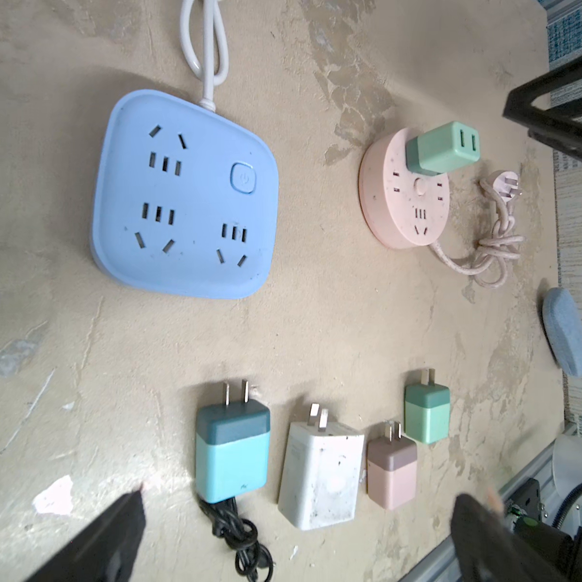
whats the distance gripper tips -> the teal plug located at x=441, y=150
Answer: 26.5 cm
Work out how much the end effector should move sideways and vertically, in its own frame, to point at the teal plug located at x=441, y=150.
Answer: right 11.8 cm, up 5.8 cm
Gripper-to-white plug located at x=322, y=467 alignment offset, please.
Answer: right 1.4 cm, down 12.0 cm
